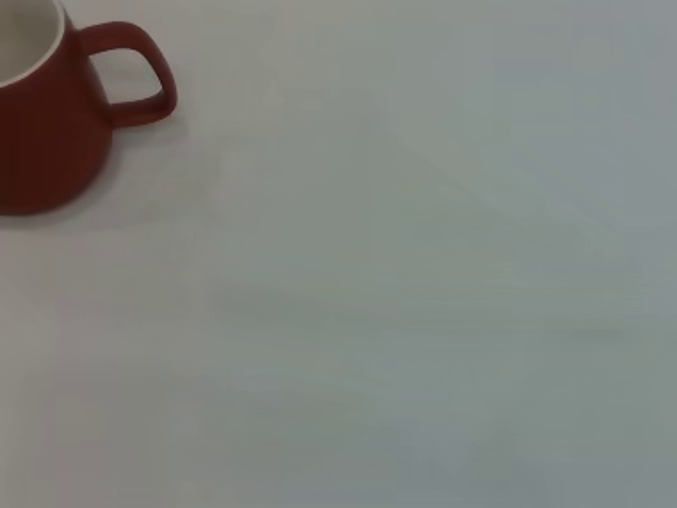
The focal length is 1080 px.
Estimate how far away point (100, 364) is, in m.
0.508
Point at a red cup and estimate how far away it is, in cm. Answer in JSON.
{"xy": [13, 123], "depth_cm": 48.2}
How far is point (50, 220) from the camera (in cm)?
54.5
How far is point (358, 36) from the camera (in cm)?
62.7
